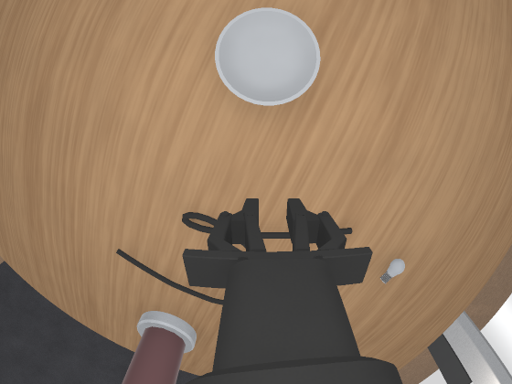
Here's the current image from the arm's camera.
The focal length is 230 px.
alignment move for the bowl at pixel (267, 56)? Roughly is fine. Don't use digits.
zero centimetres left and eleven centimetres up
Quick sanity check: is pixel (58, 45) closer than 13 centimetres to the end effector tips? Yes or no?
no
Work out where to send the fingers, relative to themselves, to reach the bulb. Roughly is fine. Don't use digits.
fifteen centimetres right, ten centimetres down and two centimetres forward
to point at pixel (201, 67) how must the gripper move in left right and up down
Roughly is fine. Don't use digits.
six centimetres left and eleven centimetres up
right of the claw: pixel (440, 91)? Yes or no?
yes
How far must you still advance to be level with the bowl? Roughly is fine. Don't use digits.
four centimetres
